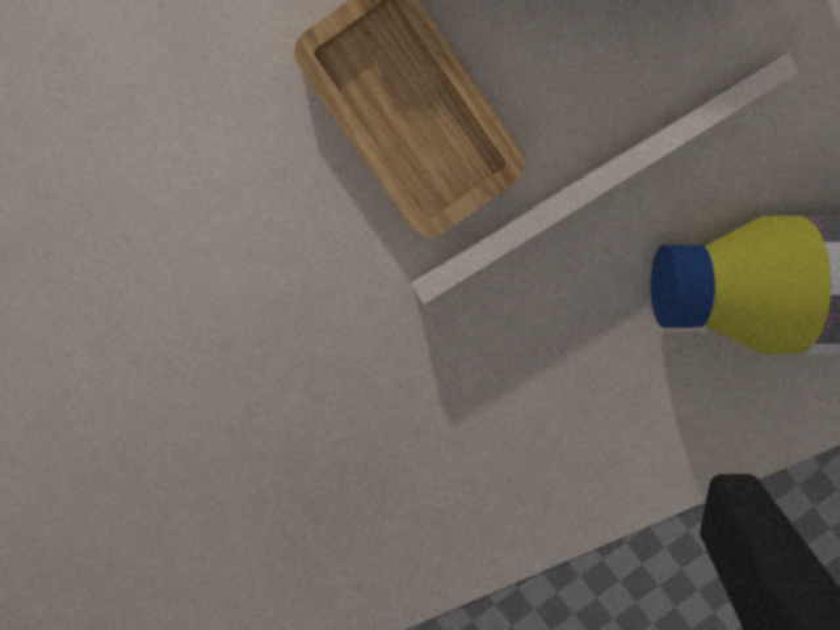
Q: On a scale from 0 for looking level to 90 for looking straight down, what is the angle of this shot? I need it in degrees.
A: 84
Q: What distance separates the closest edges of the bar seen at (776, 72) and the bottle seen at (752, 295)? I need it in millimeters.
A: 27
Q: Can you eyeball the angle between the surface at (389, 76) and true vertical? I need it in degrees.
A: 90
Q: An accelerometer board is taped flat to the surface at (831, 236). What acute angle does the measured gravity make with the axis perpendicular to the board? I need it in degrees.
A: 44
